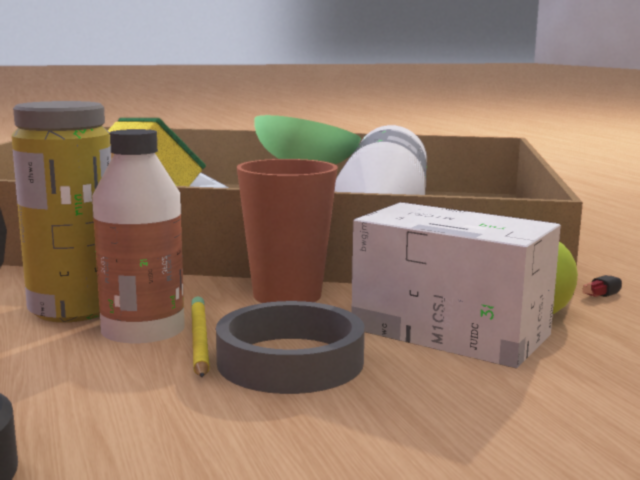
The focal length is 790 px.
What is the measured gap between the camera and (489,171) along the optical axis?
998 millimetres

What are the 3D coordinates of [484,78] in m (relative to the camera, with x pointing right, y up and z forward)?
(0.788, 0.774, 3.765)

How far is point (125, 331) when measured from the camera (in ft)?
1.692

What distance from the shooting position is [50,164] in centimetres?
51.9

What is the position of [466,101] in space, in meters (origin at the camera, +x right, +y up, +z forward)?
(0.455, 0.430, 2.442)

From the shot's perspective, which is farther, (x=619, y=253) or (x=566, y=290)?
(x=619, y=253)

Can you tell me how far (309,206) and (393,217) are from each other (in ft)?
0.220

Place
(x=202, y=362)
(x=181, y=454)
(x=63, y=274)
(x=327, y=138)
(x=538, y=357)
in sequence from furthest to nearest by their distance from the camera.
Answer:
(x=327, y=138) → (x=63, y=274) → (x=538, y=357) → (x=202, y=362) → (x=181, y=454)

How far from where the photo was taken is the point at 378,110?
6.968 feet

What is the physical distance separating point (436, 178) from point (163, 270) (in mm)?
566

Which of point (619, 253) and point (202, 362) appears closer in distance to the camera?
point (202, 362)

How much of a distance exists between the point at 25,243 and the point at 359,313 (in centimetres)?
23.5

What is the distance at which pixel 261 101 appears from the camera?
2369 millimetres

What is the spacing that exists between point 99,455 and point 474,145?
0.718 metres

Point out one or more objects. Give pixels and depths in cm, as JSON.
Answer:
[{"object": "plug", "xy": [603, 286], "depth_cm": 61.2}, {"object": "bowl", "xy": [305, 139], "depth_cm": 82.7}]

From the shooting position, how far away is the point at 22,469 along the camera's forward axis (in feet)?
1.205

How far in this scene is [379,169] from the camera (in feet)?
2.362

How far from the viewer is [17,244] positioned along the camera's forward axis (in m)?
0.680
